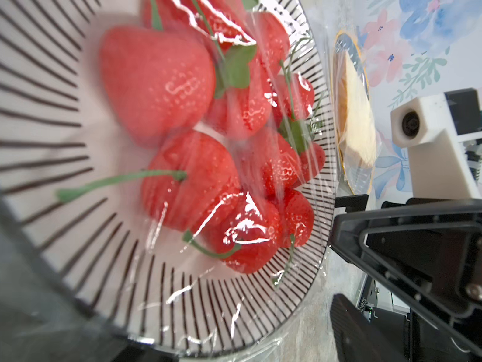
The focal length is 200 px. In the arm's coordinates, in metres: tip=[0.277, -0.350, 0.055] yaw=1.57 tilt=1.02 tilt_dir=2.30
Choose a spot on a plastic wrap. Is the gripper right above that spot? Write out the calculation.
Plastic wrap: at (156, 157)
Going straight down, the gripper lands at: (233, 292)
Error right in the image ≈ -0.046 m
Error up in the image ≈ 0.058 m
Image right, in the arm's axes = (cos(yaw), sin(yaw)) = (cos(1.57), sin(1.57)) = (0.001, 1.000)
Image up, in the arm's axes = (-sin(yaw), cos(yaw)) = (-1.000, 0.001)
Move = error right × image right + error up × image up = -0.046 × (0.001, 1.000) + 0.058 × (-1.000, 0.001) = (-0.058, -0.046) m
Goal = tip + move = (0.277, -0.350) + (-0.058, -0.046) = (0.219, -0.396) m
Distance to move = √((-0.058)² + (-0.046)²) = 0.074 m
Lined up (within 0.02 m)? 0.074 ≥ 0.02, so no
